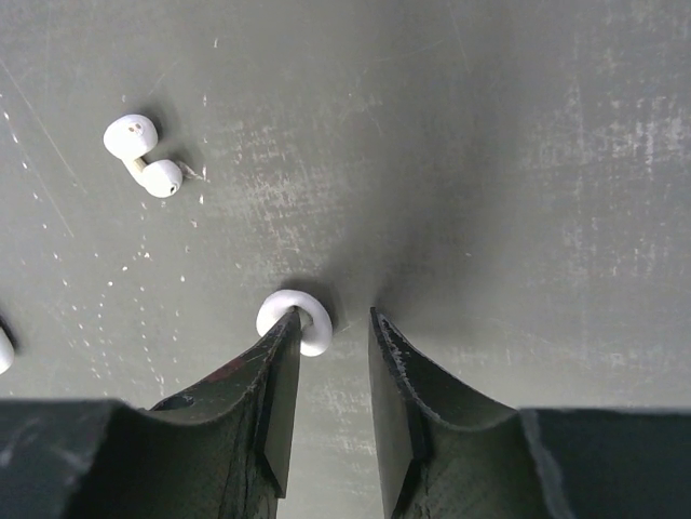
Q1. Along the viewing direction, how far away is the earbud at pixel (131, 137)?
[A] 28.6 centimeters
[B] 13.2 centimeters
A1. [B] 13.2 centimeters

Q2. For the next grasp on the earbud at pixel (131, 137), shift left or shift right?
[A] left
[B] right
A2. [A] left

